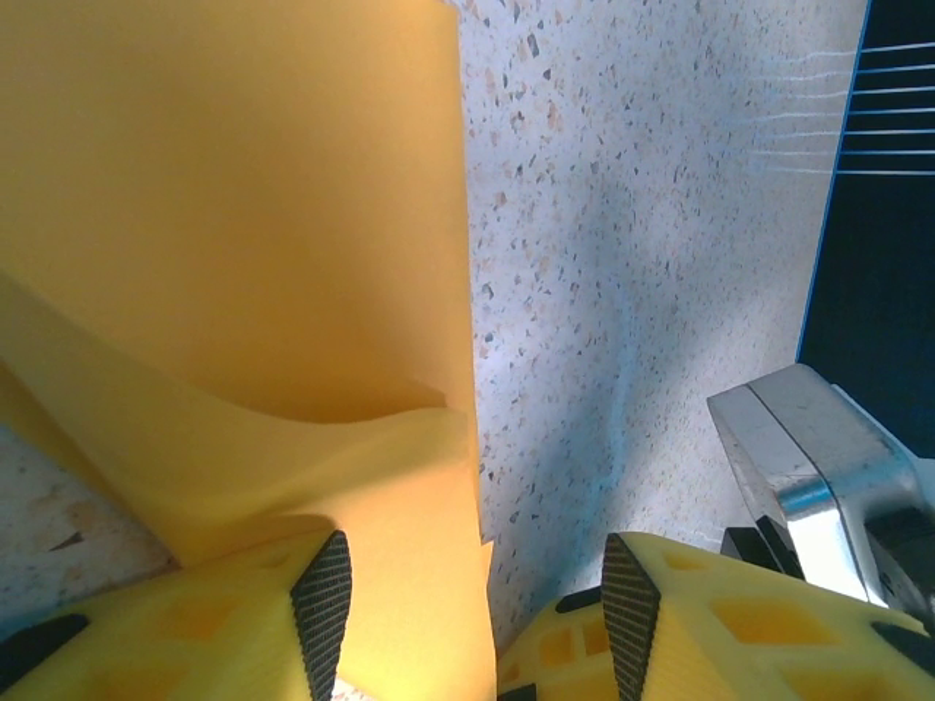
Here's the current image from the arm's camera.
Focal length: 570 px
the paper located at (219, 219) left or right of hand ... Left
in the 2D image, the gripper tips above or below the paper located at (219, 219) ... Below
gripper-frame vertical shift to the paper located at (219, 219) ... 5 cm up
